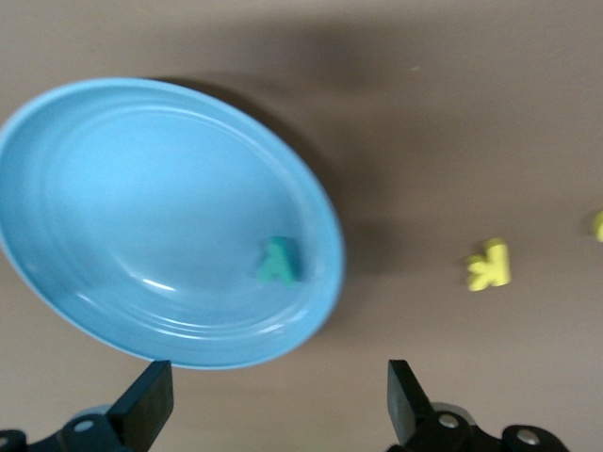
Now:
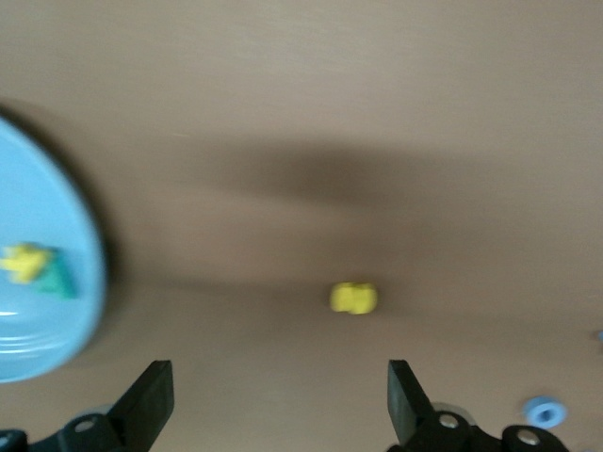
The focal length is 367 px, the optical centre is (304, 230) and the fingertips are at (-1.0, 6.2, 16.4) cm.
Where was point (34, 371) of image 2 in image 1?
[286, 348]
